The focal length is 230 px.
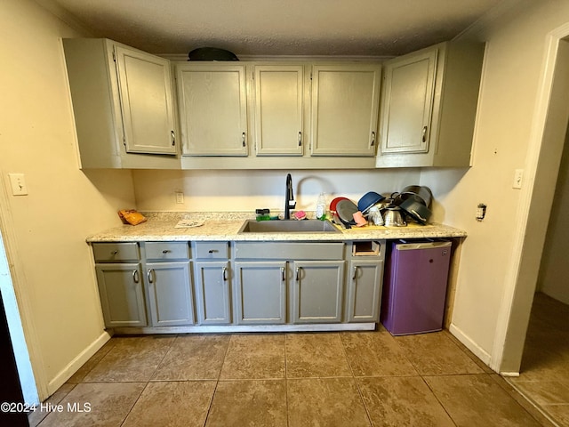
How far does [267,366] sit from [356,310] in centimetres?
81

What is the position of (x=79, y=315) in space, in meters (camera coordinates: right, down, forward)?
(-1.42, 0.71, 1.61)

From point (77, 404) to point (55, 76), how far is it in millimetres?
2021

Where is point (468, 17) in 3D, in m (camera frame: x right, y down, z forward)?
(1.25, -1.33, 1.58)

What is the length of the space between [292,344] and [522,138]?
6.69 ft

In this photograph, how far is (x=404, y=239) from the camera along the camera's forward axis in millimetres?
1817

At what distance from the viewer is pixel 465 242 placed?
181cm

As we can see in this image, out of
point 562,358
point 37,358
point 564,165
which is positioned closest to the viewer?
point 37,358

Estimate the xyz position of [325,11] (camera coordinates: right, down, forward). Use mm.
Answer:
(268, -1311, 1503)

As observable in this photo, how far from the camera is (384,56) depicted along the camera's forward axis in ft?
6.96

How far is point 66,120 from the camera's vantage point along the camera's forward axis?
156 cm

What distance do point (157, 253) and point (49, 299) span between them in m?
0.62

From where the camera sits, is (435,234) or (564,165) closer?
(435,234)

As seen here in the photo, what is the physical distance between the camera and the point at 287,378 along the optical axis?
1.52 m

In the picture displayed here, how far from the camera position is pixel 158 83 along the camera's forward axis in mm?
1756

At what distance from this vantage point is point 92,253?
1728 mm

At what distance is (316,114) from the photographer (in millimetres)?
1897

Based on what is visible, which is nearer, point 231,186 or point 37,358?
point 37,358

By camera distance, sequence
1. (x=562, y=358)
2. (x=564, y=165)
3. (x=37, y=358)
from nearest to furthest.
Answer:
(x=37, y=358) → (x=562, y=358) → (x=564, y=165)

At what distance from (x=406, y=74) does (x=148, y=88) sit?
1.94m

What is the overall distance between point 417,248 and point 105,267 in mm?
2369

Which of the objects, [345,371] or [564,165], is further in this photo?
[564,165]

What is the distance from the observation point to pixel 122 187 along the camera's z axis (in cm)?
209
